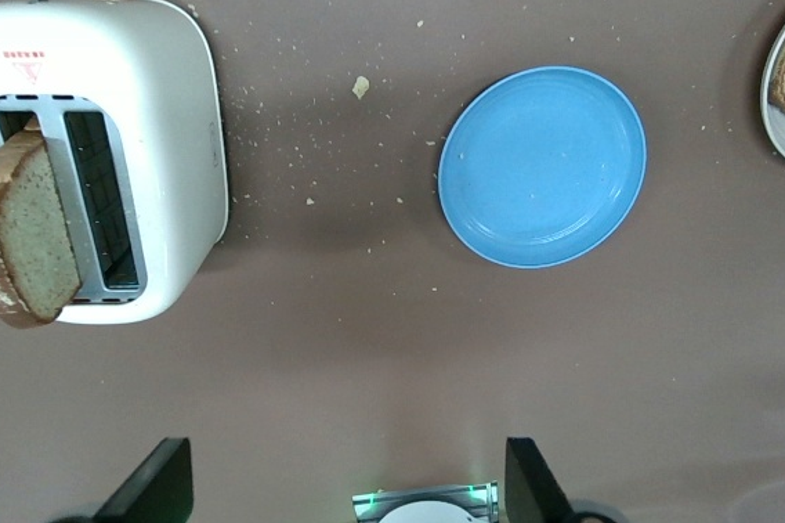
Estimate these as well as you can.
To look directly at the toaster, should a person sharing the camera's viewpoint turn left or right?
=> left
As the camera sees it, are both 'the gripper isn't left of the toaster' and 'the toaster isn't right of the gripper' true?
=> yes
